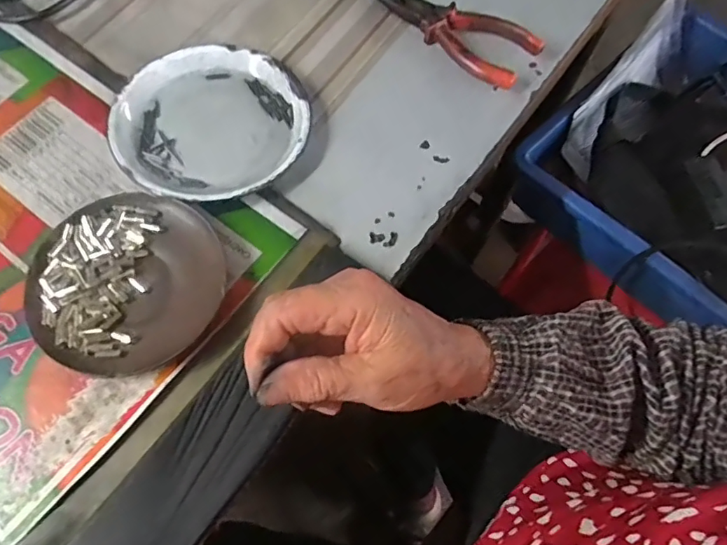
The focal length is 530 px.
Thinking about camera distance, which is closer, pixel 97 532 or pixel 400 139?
pixel 97 532

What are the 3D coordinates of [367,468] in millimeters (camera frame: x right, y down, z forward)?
(5, 323, 853)

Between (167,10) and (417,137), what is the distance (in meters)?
0.234

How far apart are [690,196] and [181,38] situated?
455mm

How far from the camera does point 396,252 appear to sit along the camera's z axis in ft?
1.133

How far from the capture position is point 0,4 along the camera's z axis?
0.418 metres

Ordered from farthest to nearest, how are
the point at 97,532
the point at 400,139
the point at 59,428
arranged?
1. the point at 400,139
2. the point at 59,428
3. the point at 97,532

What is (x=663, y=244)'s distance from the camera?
0.515 m

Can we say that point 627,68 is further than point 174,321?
Yes

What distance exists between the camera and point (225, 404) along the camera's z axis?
0.289m

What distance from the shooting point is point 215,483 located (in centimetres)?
27.5

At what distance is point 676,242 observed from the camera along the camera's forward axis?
0.504m

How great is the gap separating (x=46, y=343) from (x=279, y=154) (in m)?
0.187

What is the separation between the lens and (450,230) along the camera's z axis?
3.609 feet

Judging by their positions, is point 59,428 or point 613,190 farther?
point 613,190

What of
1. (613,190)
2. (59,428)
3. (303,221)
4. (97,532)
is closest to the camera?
(97,532)

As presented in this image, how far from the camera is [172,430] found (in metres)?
0.281

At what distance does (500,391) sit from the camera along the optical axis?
28.2 cm

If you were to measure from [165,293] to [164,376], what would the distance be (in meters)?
0.051

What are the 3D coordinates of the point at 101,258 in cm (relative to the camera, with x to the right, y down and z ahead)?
(-16.0, -0.8, 31.6)

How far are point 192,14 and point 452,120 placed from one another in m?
0.227

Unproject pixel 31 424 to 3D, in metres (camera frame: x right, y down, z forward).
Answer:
(-0.187, 0.085, 0.287)

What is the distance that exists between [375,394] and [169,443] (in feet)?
0.392
